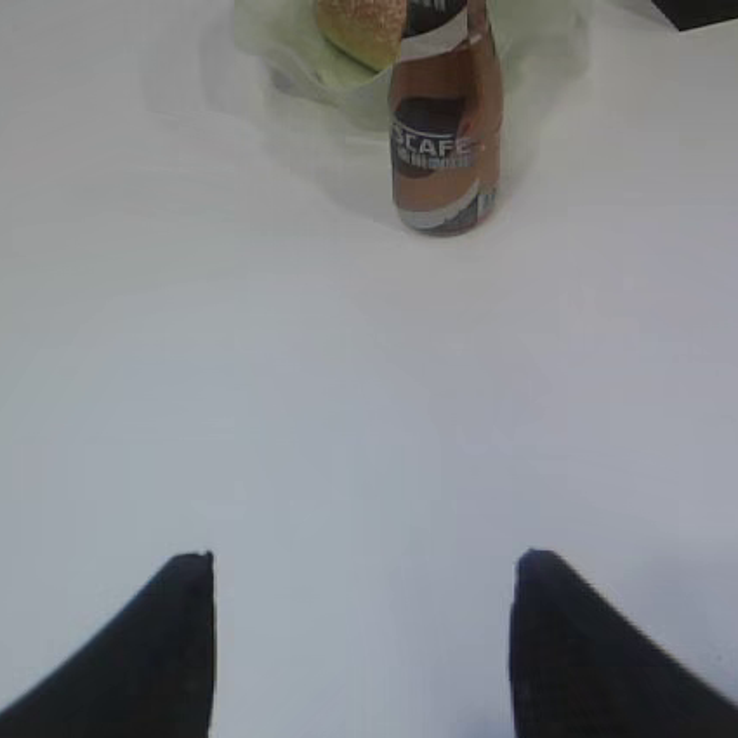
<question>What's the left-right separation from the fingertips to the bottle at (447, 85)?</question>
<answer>0.042 m to the right.</answer>
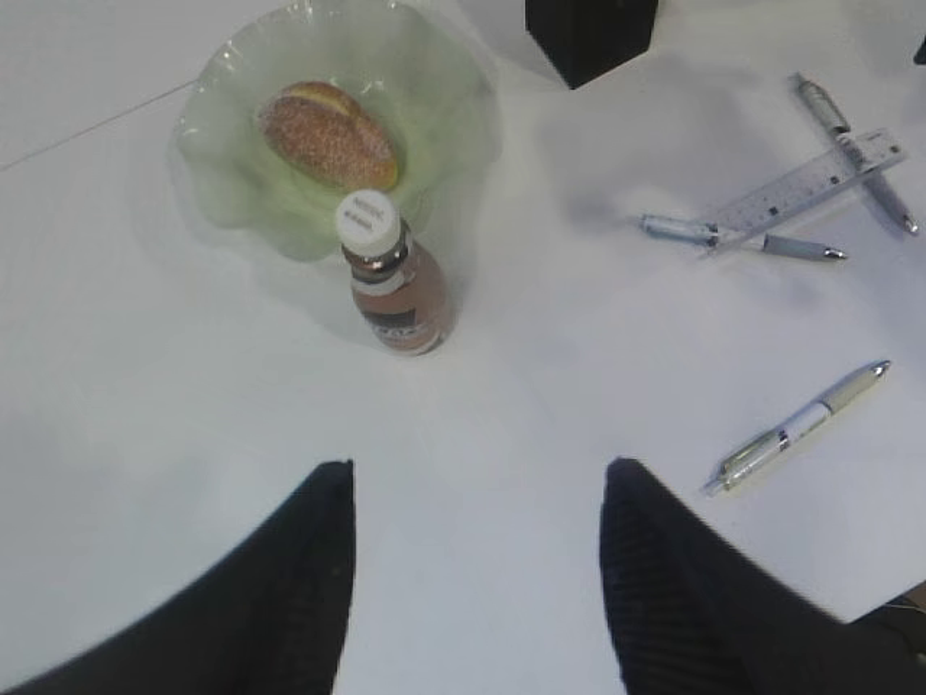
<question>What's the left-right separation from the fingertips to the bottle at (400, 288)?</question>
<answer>0.040 m to the left.</answer>
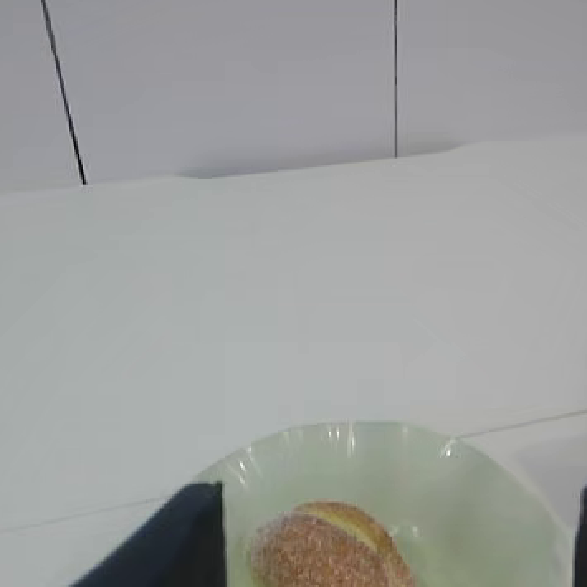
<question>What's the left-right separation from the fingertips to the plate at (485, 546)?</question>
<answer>0.052 m to the right.</answer>
